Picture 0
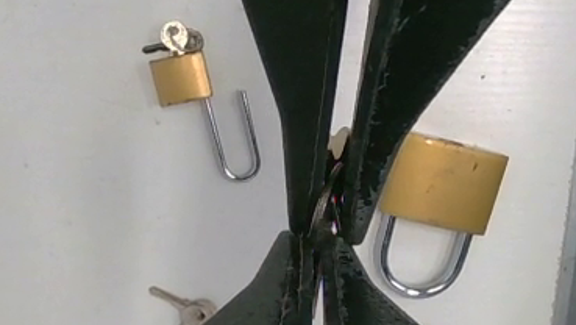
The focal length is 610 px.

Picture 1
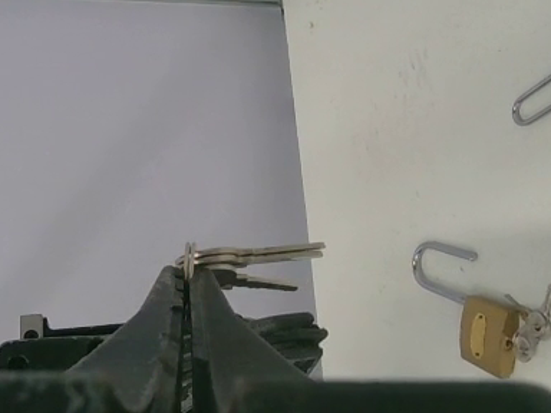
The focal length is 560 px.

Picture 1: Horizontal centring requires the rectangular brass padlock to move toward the left.
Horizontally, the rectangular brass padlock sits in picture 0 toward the left.
